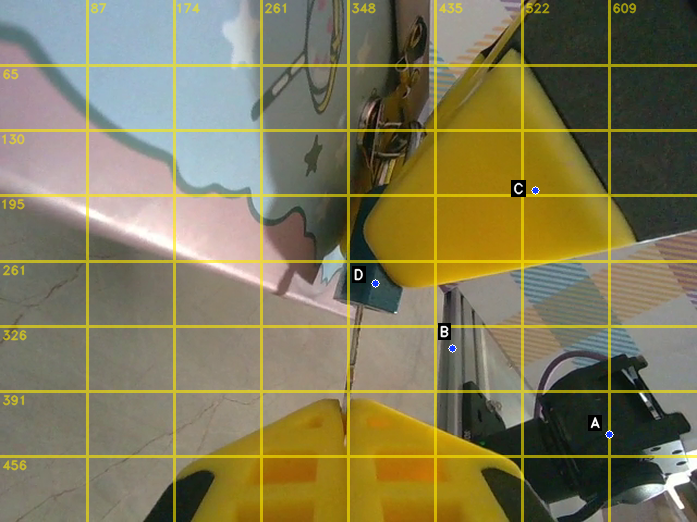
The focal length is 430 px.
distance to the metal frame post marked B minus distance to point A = 20.6 centimeters.
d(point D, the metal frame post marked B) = 43.9 centimeters.
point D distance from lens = 8.7 centimeters.
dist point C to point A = 30.2 centimeters.
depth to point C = 6.7 centimeters.
